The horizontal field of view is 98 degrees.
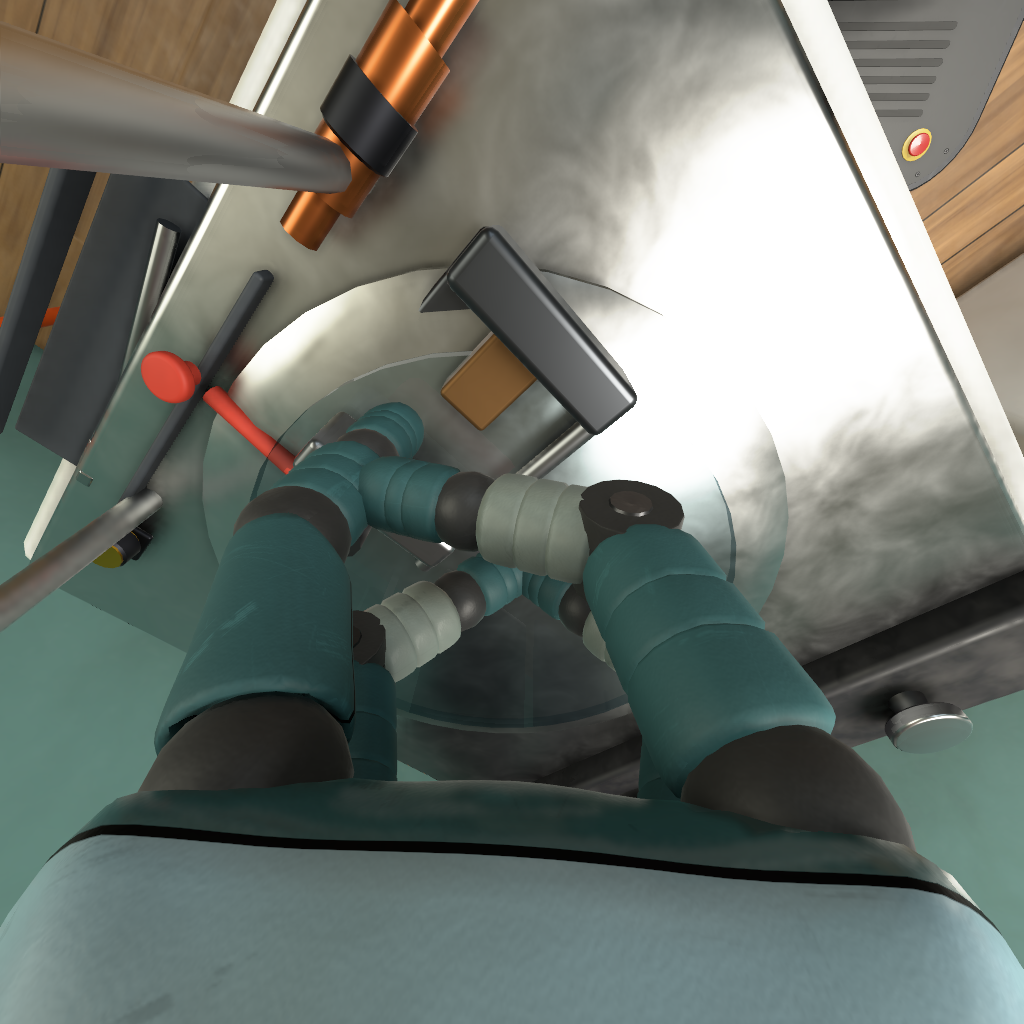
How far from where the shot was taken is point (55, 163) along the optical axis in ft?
0.335

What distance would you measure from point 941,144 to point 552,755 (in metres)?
1.285

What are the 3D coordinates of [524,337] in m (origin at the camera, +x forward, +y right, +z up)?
(0.232, 0.007, 0.091)

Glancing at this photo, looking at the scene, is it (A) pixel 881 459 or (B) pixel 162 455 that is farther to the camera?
(B) pixel 162 455

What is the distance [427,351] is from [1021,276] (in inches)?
61.11

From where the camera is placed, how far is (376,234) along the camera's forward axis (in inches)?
11.64

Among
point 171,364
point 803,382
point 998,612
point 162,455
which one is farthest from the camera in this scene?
point 998,612

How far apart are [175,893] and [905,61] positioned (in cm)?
129.7

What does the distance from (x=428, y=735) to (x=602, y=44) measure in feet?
2.332

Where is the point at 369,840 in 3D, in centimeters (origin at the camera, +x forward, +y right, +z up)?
(3.1, -1.0, -2.3)

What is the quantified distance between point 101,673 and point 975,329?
221.0 centimetres

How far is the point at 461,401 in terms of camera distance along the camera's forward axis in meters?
0.298

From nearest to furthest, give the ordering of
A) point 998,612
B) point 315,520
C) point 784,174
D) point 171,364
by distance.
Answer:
point 315,520 → point 784,174 → point 171,364 → point 998,612

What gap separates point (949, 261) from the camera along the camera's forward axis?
3.729 feet

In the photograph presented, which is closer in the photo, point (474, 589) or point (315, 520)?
point (315, 520)

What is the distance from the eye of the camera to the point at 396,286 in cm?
29.4

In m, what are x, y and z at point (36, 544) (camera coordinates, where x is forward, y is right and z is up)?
(0.501, -0.534, -0.036)

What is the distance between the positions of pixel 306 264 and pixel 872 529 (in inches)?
20.27

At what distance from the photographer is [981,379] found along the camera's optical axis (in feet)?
1.172

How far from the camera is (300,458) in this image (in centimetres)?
28.0

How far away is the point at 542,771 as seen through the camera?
0.673 m

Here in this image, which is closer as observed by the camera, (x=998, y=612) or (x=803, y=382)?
(x=803, y=382)

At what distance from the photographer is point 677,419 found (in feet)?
1.072
